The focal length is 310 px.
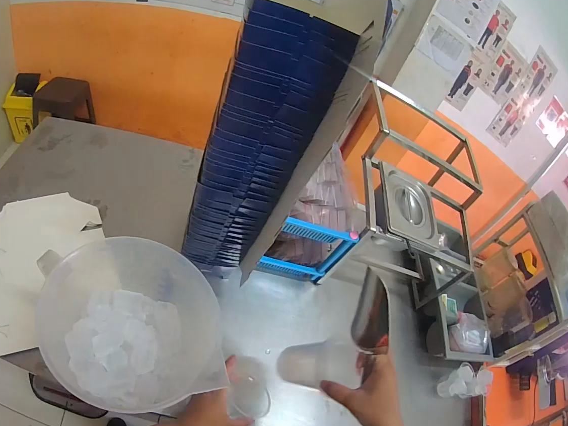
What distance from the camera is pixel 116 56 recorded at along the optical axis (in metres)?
1.385

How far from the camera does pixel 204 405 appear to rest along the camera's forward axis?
35.2 centimetres

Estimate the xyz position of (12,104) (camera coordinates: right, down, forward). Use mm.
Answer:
(-1487, -707, 1192)

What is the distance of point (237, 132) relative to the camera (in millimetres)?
361

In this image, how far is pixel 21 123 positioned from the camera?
1353mm

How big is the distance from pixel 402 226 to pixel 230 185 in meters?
0.374

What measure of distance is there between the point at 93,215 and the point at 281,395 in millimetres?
559

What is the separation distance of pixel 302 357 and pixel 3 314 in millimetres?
540

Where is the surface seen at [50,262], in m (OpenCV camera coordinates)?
(-0.268, 0.054, 0.282)

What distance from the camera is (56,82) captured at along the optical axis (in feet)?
4.512

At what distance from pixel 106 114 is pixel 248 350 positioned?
5.547 ft

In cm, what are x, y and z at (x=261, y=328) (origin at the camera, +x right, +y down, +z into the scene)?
(-4.0, 23.6, 60.9)

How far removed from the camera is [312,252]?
0.695 meters

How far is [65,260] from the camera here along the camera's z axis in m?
0.277

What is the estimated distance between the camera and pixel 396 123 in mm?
1624

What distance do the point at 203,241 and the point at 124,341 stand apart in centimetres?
23.1

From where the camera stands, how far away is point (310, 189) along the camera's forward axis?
66.4 centimetres
